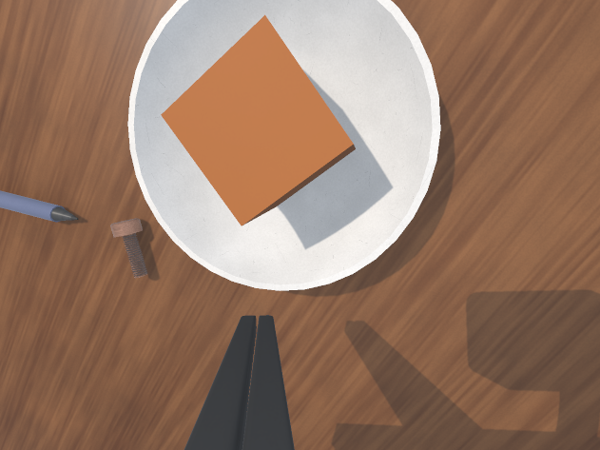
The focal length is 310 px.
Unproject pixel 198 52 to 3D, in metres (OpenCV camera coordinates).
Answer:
(-0.047, -0.079, 0.141)

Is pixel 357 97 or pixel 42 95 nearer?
pixel 357 97

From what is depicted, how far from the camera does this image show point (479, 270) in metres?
0.153

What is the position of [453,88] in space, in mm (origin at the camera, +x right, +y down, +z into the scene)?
(69, -61, 139)

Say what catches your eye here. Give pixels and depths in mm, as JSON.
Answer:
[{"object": "cube", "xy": [257, 125], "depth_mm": 105}, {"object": "bowl", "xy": [359, 91], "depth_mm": 140}, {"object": "bolt", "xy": [131, 244], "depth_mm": 177}]

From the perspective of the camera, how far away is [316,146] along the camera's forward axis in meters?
0.103

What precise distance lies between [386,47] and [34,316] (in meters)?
0.275

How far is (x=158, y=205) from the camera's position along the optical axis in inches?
5.79

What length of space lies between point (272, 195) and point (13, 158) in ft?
0.626

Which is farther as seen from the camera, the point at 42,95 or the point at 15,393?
the point at 15,393

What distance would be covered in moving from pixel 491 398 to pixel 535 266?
2.97 inches

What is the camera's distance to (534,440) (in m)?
0.165

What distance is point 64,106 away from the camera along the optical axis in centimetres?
17.8

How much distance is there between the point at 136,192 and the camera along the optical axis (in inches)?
7.10

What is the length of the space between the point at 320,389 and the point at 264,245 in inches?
3.80

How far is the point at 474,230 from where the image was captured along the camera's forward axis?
14.9 cm

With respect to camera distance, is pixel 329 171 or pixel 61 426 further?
pixel 61 426

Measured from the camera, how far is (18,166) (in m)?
0.192
